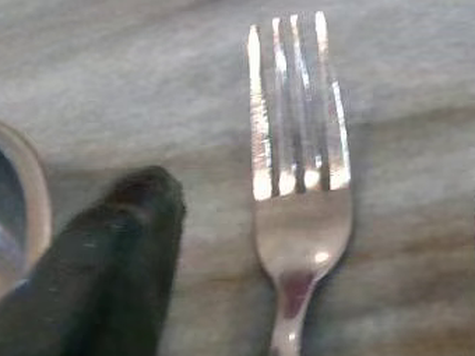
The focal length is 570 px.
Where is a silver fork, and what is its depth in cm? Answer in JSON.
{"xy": [301, 147], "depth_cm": 14.0}
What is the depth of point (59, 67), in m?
0.213
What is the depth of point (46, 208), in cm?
10.8
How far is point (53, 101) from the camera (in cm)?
19.5
